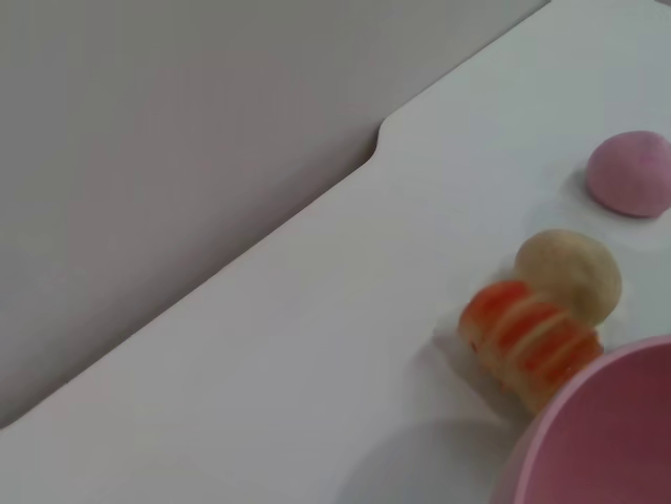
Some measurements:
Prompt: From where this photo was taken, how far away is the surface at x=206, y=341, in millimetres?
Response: 383 millimetres

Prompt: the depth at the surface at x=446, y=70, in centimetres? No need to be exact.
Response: 59 centimetres

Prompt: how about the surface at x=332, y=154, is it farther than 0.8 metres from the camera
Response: no

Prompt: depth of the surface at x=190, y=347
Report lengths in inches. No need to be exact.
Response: 15 inches

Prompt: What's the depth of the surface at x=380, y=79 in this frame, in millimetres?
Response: 504 millimetres

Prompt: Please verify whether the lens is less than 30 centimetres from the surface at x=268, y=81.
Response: no

